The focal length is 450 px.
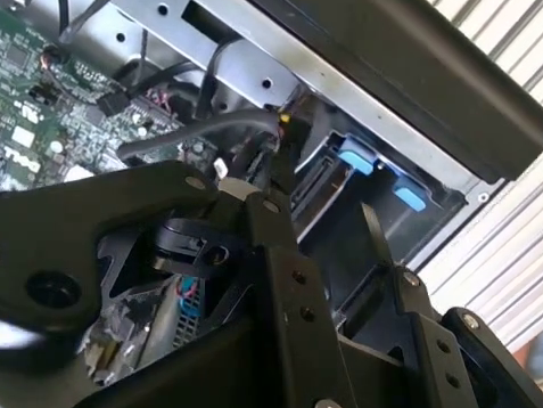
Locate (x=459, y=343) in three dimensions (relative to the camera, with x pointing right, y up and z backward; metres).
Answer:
(0.046, -0.034, -0.107)

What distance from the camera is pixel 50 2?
0.310m

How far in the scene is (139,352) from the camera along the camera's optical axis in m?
0.314

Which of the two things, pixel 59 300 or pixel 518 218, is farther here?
pixel 518 218

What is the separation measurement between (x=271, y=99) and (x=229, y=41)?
0.122 ft

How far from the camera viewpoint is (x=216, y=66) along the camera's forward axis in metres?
0.238

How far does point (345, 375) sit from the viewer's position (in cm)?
7.1

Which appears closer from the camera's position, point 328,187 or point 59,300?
point 59,300

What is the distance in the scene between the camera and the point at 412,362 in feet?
0.283

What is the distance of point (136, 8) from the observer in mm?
226

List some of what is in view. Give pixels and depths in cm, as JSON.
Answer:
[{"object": "case", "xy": [392, 17], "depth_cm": 16.1}]

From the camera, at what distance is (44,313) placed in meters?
0.062

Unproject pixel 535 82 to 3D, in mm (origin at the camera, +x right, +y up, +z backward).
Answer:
(203, 93, -336)

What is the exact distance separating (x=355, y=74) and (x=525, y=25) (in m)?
0.226

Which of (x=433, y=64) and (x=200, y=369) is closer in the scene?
(x=200, y=369)

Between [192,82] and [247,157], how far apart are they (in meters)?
0.100

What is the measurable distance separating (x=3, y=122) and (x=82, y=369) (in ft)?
1.059

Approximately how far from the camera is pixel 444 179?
0.623 feet
